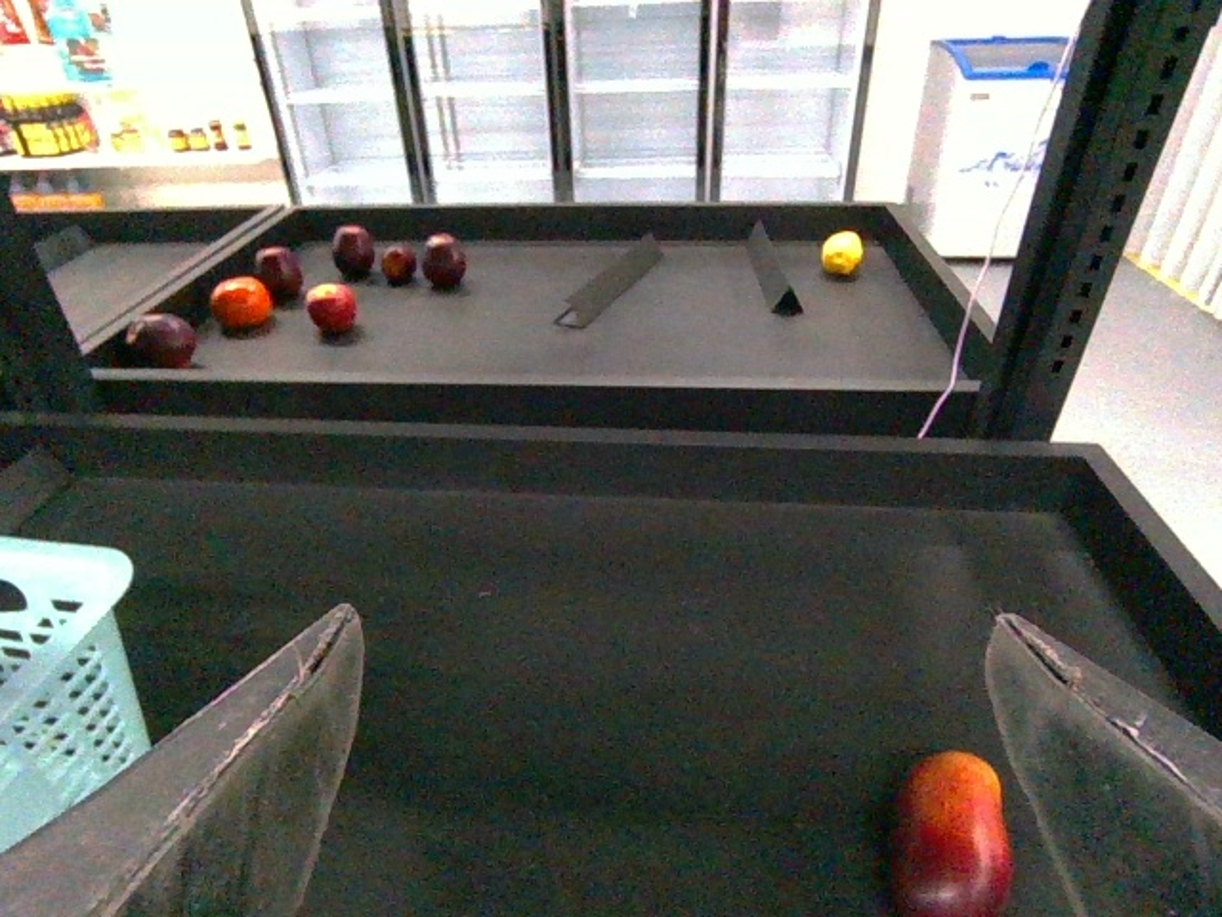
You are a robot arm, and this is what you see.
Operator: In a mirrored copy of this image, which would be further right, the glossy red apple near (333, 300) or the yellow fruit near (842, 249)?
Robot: the glossy red apple
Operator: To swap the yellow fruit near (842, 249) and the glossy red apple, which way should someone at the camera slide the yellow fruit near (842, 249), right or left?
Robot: left
